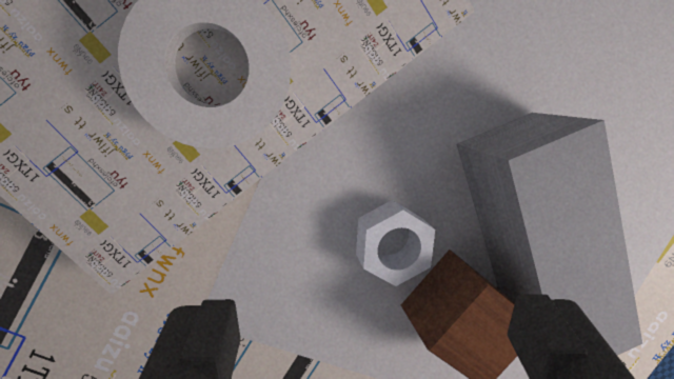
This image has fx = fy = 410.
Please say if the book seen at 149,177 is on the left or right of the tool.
Left
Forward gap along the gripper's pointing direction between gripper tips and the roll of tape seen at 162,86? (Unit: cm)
9.3 cm
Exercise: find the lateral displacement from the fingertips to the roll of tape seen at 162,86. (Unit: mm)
Left: 75 mm
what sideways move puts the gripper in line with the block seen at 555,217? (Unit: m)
Right: 0.098 m
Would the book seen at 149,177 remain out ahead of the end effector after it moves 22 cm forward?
No
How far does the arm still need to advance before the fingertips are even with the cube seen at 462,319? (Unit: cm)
8.6 cm
